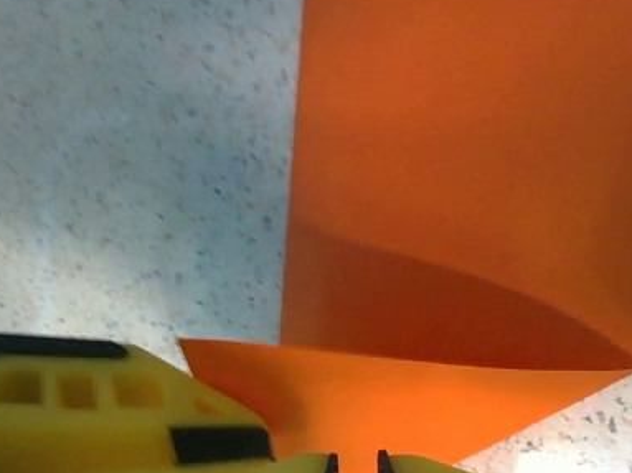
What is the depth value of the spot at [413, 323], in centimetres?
about 15.2 cm
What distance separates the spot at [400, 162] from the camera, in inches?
about 5.9 in
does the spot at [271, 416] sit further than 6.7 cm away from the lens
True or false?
true
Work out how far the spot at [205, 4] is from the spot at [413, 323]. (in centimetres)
about 11.5 cm
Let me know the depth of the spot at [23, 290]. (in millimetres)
about 295 mm
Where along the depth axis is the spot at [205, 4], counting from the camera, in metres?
about 0.195 m
